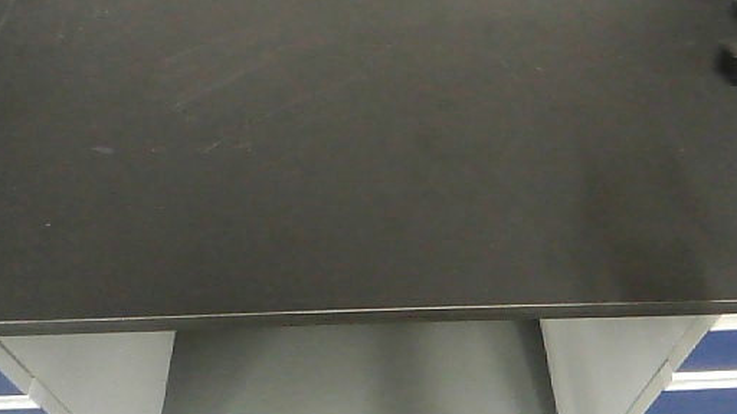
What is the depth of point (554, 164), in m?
0.656
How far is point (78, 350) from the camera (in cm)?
83.8
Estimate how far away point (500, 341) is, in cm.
135.3
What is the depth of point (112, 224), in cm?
62.2
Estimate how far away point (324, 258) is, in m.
0.593
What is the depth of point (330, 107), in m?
0.704
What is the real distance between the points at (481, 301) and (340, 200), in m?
0.155
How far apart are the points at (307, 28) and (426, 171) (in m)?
0.235
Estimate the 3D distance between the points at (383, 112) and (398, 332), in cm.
78.0
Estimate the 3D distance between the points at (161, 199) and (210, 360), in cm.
81.0
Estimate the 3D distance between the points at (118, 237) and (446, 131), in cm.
31.0
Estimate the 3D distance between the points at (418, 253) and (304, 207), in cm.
11.1
